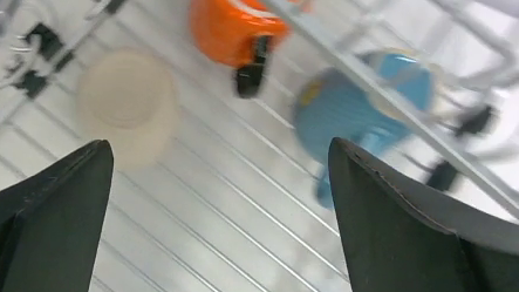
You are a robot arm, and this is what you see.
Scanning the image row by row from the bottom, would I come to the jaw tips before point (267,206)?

Nope.

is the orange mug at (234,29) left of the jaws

Nope

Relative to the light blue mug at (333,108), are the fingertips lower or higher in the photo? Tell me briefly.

The fingertips are lower in the photo.

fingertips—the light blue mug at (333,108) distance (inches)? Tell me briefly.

Estimated at 7.6 in.

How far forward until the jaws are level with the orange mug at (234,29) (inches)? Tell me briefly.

About 6.4 in along the axis.

